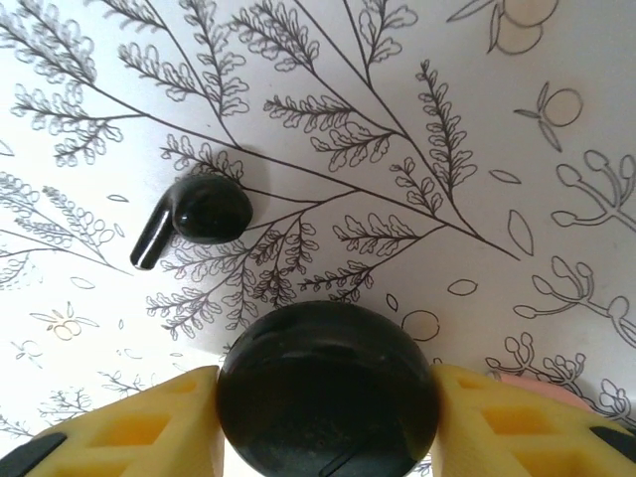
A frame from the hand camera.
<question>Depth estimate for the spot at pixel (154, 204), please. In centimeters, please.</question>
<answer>8.9 cm</answer>
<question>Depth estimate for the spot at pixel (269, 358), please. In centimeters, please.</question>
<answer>7.5 cm</answer>
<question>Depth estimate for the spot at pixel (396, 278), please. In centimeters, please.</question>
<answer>9.0 cm</answer>
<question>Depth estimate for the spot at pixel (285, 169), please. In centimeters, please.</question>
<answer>8.3 cm</answer>
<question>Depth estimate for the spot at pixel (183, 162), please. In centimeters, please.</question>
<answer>8.5 cm</answer>
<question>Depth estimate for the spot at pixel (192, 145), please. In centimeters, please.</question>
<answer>8.3 cm</answer>
